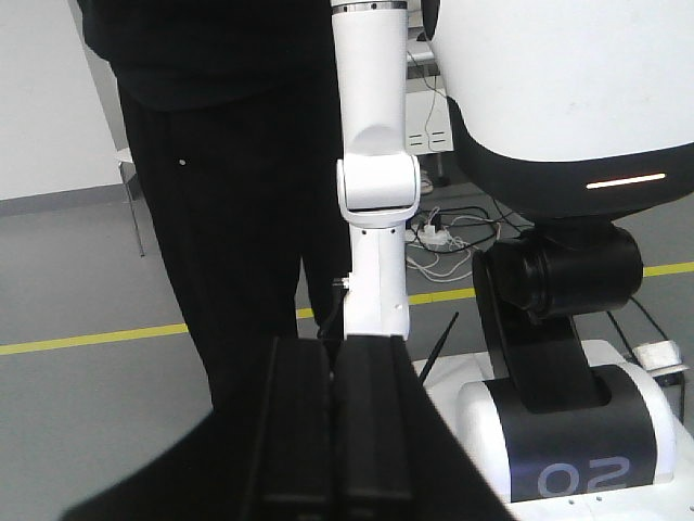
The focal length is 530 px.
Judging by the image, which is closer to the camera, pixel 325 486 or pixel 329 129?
pixel 325 486

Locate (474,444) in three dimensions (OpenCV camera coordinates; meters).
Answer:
(0.208, 0.307, 0.795)

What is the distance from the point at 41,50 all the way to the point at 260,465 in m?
3.66

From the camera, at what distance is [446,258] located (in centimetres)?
221.8

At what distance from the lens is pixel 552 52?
49.3 cm

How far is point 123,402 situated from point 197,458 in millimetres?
1811

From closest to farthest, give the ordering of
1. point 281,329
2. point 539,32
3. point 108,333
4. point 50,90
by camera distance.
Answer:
1. point 539,32
2. point 281,329
3. point 108,333
4. point 50,90

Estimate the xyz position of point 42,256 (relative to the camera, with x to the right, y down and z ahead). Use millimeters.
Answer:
(-1634, 109, 3020)

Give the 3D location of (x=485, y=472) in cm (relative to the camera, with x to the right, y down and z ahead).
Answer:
(22.2, 34.5, 78.8)

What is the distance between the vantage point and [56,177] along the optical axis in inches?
137.54

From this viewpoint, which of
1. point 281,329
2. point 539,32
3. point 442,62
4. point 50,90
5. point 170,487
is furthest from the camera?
point 50,90

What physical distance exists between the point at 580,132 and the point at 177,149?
0.55 metres

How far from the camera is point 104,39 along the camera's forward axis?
65.3cm

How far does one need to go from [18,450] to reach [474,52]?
170.7 centimetres

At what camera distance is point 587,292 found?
2.177 ft

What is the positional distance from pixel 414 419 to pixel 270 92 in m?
0.74

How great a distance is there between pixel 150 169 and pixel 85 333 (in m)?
1.54

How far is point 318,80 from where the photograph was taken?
80.7 cm

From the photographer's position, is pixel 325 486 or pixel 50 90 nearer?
pixel 325 486

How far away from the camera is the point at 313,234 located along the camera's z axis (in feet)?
3.09

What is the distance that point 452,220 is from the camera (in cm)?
254.2

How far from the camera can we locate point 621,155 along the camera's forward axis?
52.0 cm

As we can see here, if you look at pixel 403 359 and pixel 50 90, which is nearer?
pixel 403 359
